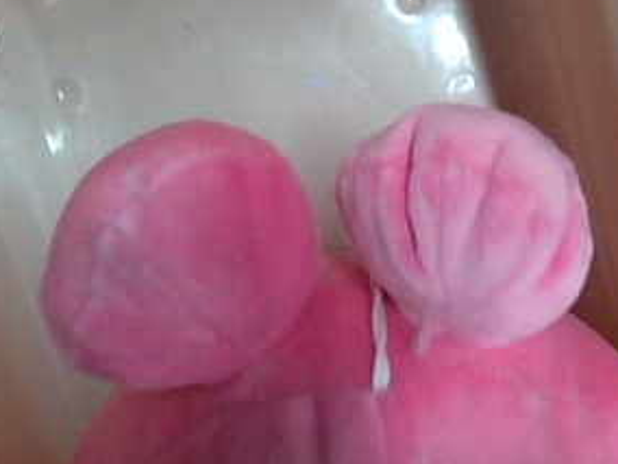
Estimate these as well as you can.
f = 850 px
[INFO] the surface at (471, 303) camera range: 17.3 centimetres
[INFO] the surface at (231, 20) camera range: 27.3 centimetres
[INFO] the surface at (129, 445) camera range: 19.0 centimetres
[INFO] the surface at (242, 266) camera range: 18.1 centimetres
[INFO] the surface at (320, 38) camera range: 27.3 centimetres
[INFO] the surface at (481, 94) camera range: 27.6 centimetres
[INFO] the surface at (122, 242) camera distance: 17.5 centimetres
